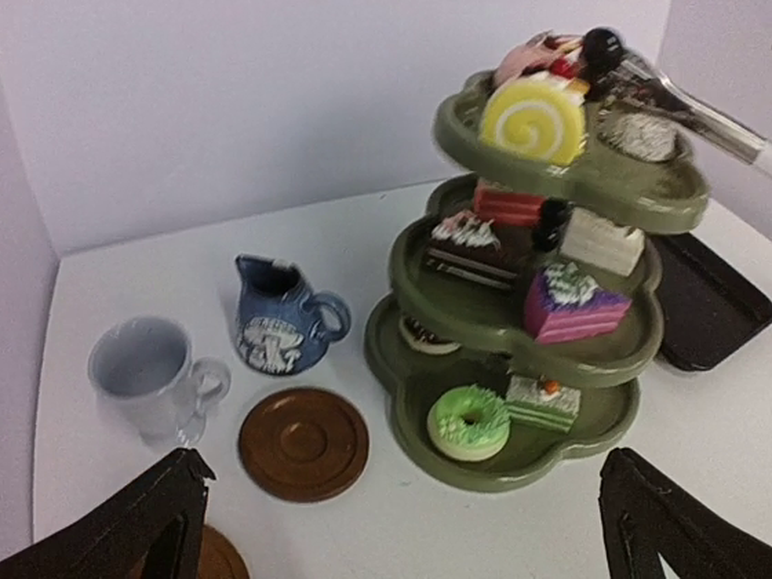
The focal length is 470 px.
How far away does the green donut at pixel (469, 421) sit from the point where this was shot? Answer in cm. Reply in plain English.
Relative to the camera, the green donut at pixel (469, 421) sits at a depth of 37.2 cm.
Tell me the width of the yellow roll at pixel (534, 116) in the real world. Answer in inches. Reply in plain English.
The real-world width of the yellow roll at pixel (534, 116) is close to 2.1 in.
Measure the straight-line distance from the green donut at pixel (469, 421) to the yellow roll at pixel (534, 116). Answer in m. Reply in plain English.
The 3D distance between the green donut at pixel (469, 421) and the yellow roll at pixel (534, 116) comes to 0.255 m.
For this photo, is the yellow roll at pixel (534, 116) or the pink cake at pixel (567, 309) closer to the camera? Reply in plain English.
Between the yellow roll at pixel (534, 116) and the pink cake at pixel (567, 309), the lens is nearest to the yellow roll.
